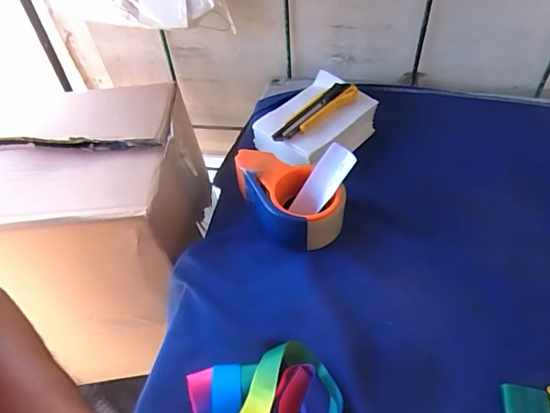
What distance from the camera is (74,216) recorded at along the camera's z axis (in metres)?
0.48

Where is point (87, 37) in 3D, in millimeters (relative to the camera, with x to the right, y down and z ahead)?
(-316, -290, 735)

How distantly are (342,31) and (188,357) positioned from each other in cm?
51.2

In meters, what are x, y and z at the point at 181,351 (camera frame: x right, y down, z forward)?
(-0.089, 0.140, 0.440)

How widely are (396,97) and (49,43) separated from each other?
0.61 metres

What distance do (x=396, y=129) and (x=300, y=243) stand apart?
241 millimetres

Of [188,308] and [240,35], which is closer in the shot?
[188,308]

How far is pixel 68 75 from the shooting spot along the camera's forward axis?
818mm

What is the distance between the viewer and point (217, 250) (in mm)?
507

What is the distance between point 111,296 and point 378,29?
1.787 ft

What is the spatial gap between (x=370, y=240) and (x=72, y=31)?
0.62 meters

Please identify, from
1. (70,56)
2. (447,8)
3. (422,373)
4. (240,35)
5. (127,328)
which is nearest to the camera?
(422,373)

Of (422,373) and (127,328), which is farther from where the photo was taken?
(127,328)

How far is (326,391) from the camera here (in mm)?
387

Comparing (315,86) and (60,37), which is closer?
(315,86)

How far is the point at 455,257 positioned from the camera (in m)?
0.46

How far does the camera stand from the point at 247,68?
74.5 centimetres

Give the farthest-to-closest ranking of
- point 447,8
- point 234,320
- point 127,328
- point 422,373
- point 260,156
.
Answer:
point 127,328 > point 447,8 > point 260,156 > point 234,320 > point 422,373

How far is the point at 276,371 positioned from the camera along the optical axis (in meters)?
0.39

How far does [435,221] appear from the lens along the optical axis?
490 millimetres

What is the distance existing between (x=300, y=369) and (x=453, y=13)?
0.52 m

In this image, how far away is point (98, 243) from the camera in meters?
0.50

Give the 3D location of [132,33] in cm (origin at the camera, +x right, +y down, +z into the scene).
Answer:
(-23.9, -29.3, 72.2)
